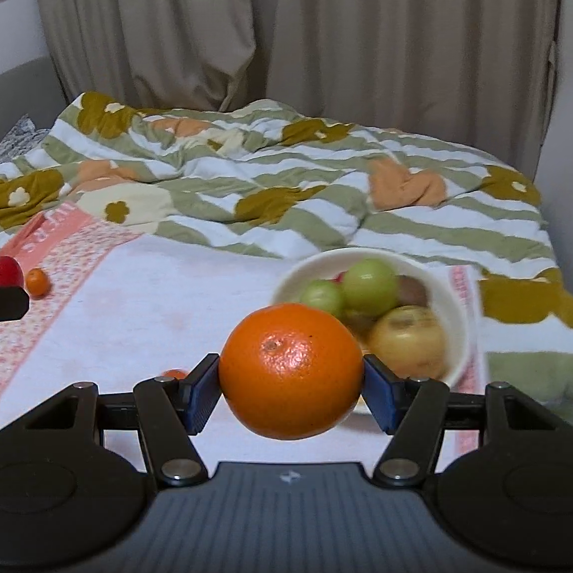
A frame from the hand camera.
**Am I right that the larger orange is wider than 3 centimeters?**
yes

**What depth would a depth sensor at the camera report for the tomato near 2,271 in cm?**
16.3 centimeters

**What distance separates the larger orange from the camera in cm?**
11.5 centimeters

